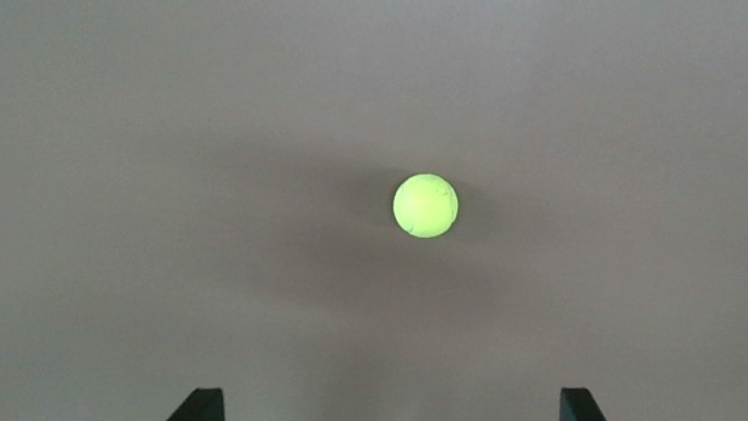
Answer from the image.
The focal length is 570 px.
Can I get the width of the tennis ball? approx. 0.064m
